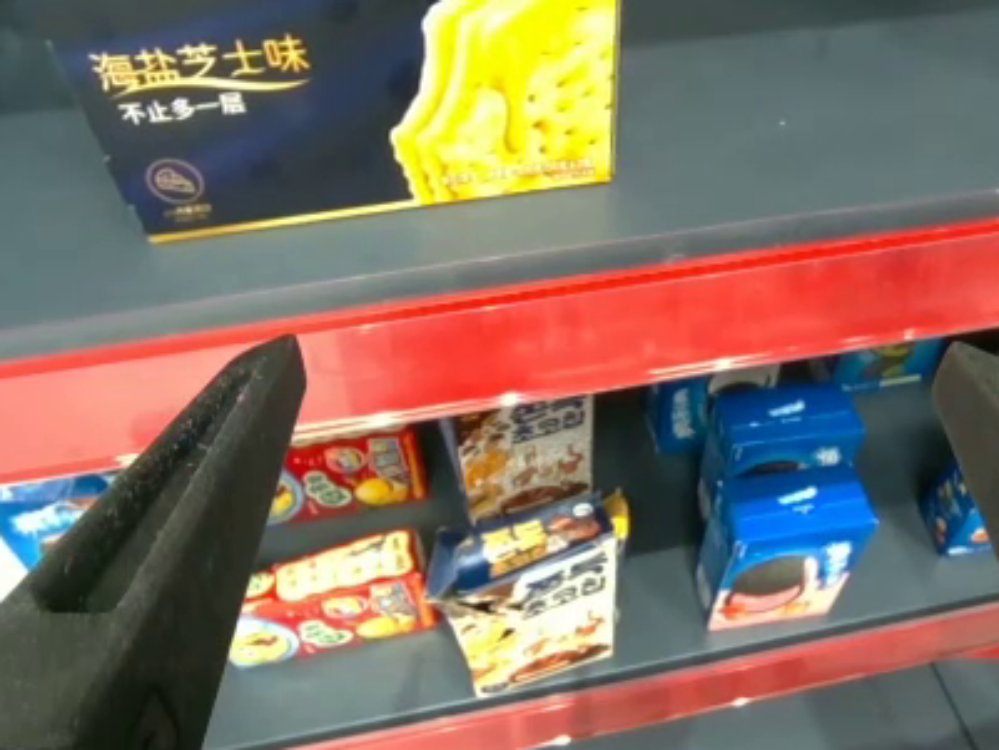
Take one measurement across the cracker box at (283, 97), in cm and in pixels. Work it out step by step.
Actual span ≈ 16.0 cm
Endpoints: (78, 97), (614, 97)
Apparent span = 614 − 78 = 536 px
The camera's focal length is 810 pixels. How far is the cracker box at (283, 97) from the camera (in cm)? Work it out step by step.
Distance = focal length × actual span / apparent span = 810 × 16.0 / 536 = 24.2 cm
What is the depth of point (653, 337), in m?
0.28
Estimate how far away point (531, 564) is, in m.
0.48
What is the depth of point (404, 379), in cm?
27.1
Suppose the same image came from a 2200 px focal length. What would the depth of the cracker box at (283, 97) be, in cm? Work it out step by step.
Distance = focal length × actual span / apparent span = 2200 × 16.0 / 536 = 65.7 cm
